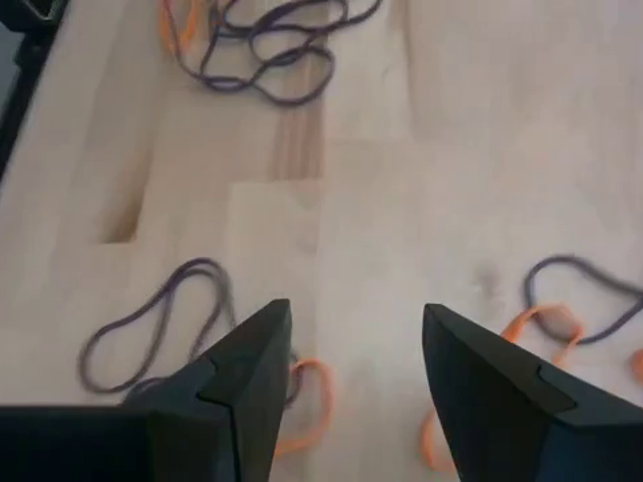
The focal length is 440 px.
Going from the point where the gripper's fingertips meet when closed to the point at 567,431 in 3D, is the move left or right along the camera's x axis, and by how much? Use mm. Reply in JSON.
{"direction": "right", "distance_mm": 21}

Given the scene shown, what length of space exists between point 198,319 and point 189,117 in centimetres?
11.5

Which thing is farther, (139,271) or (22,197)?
(22,197)

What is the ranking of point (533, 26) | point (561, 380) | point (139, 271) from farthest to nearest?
point (533, 26) > point (139, 271) > point (561, 380)

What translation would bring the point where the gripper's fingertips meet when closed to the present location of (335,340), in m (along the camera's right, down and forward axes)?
(-0.004, 0.022, 0.071)

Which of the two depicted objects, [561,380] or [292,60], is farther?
[292,60]

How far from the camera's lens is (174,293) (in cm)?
19.9

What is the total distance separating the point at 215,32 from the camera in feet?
0.854

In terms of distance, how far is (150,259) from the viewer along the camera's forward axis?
20.8cm

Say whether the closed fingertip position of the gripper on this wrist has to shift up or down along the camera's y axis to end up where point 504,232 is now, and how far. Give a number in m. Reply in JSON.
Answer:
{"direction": "up", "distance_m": 0.023}

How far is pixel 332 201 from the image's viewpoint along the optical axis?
20.6cm

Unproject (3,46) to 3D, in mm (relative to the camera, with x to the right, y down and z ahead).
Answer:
(-213, -130, 287)

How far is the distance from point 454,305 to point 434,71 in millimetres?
125

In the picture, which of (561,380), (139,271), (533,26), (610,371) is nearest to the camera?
(561,380)

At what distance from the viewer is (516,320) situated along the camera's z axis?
0.172 meters

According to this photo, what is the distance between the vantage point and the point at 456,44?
0.231 meters

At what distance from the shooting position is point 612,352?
0.162 meters

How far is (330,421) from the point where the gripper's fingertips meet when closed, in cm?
7.8

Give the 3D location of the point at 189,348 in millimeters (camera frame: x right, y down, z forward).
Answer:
(-57, 47, 187)

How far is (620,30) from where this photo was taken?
219 millimetres

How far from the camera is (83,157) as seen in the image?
0.239m

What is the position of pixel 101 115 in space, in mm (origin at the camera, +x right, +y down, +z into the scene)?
(-128, -72, 249)

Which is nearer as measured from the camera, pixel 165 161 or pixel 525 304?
pixel 525 304

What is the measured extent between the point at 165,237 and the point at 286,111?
0.296 feet

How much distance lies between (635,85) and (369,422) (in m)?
0.199

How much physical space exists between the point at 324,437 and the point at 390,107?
0.157 metres

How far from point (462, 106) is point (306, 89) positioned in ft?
0.269
